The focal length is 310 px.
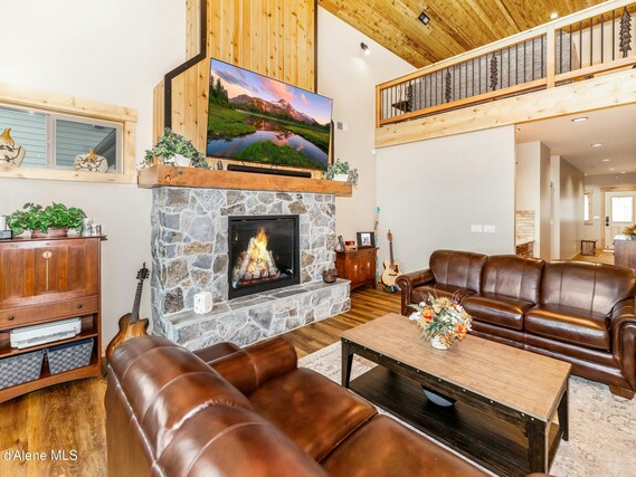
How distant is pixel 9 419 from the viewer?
2181 mm

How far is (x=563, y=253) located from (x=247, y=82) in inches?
353

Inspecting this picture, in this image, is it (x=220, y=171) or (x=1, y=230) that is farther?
(x=220, y=171)

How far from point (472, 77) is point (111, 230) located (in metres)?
5.58

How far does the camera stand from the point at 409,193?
19.1 feet

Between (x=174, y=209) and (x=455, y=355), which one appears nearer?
(x=455, y=355)

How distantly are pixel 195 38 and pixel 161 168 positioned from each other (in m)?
1.74

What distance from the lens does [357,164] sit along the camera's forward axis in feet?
19.3

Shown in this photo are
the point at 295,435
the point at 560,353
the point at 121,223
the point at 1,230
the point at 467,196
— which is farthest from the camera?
the point at 467,196

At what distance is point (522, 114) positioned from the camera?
14.3 feet

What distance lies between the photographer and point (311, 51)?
4.64m

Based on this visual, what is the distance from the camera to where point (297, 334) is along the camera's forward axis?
3.69 m

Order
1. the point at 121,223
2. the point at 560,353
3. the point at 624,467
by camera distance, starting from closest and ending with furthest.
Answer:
1. the point at 624,467
2. the point at 560,353
3. the point at 121,223

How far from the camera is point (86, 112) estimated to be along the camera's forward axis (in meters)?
2.98

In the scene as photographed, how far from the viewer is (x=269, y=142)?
3.82 meters

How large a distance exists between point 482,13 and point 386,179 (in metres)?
3.11

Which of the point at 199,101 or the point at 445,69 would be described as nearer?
the point at 199,101

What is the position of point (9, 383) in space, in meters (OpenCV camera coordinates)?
(-2.27, 1.07, 2.32)

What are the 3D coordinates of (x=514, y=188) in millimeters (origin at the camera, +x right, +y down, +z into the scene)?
(2893, -740, 4606)

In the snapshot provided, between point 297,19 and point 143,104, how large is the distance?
2.55 m

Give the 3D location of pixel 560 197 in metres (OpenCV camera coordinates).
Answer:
(6.03, -1.03, 7.78)

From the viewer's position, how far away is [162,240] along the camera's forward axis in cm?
312

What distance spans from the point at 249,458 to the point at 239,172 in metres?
3.09
